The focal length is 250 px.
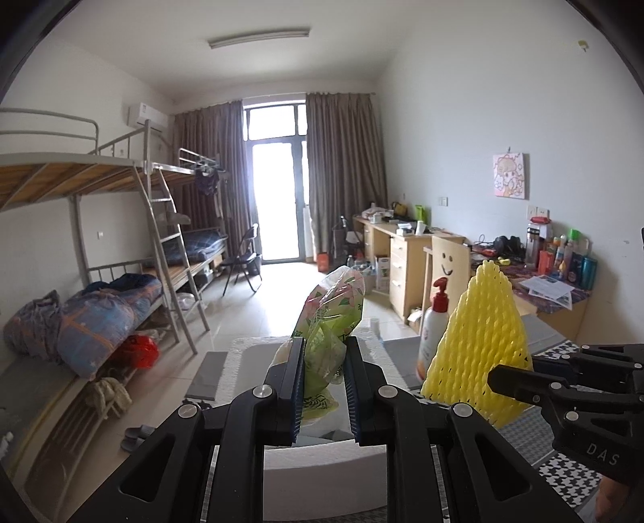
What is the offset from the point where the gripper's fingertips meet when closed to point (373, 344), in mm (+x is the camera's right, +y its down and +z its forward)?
(57, 38, 141)

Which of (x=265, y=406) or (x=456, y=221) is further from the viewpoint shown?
(x=456, y=221)

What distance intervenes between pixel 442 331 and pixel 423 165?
101.61 inches

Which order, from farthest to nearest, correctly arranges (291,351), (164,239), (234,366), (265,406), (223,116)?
(223,116) → (164,239) → (234,366) → (291,351) → (265,406)

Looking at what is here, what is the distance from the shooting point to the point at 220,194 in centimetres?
316.4

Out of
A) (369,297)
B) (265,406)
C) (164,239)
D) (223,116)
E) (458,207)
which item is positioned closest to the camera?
(265,406)

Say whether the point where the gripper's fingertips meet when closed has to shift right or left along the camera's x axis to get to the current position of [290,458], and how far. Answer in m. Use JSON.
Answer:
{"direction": "left", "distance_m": 0.022}

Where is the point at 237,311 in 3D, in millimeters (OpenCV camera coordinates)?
(-882, 318, 2430)

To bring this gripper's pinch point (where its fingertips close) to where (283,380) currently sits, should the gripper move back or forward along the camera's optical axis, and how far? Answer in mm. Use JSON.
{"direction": "back", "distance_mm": 40}

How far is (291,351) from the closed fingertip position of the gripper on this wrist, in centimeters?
2.6

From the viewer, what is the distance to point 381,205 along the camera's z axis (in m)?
3.701

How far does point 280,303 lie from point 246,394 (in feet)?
8.355

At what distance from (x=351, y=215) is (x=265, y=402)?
382.9cm

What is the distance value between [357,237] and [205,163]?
7.194ft

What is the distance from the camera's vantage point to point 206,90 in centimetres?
278.8

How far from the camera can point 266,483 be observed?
13.7 cm

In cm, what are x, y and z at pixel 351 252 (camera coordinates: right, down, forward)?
(37.6, -36.9, 327.7)

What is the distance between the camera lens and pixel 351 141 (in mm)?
3376

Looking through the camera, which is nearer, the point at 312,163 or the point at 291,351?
the point at 291,351

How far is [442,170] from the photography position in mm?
1996

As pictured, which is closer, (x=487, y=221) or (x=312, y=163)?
(x=487, y=221)

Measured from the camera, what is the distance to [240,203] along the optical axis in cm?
345.4

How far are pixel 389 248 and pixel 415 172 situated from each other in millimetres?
987

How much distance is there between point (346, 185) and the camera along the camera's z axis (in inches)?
141.16

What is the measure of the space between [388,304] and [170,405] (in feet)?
6.867

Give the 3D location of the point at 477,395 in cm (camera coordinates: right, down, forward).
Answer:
(9.6, 7.2, 12.0)

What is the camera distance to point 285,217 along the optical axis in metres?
3.810
